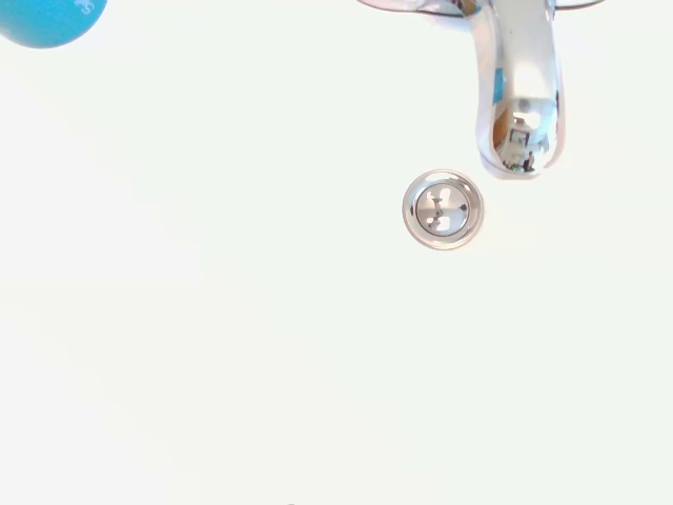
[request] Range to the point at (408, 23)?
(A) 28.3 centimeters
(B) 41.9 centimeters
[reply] (B) 41.9 centimeters
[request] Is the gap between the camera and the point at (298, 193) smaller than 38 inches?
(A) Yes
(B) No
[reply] (A) Yes
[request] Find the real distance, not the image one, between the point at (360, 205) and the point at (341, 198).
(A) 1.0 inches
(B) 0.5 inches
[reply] (B) 0.5 inches
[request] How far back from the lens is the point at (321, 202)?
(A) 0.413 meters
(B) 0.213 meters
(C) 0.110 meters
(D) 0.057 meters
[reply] (A) 0.413 meters
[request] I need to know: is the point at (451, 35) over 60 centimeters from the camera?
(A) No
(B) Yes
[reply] (A) No
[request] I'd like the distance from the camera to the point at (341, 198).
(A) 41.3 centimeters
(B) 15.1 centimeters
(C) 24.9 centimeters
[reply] (A) 41.3 centimeters
